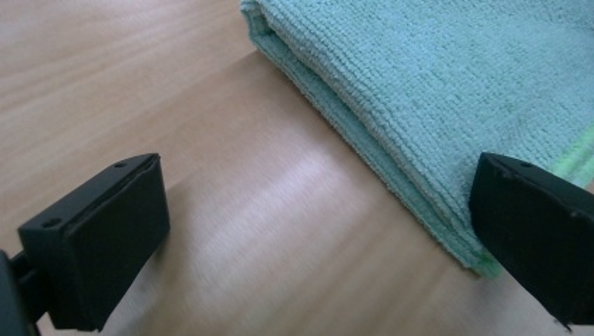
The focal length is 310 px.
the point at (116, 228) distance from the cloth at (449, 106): 95 millimetres
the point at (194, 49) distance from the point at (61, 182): 68 millimetres
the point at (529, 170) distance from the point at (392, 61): 48 millimetres
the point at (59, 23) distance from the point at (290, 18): 104 millimetres
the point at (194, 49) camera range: 124 millimetres
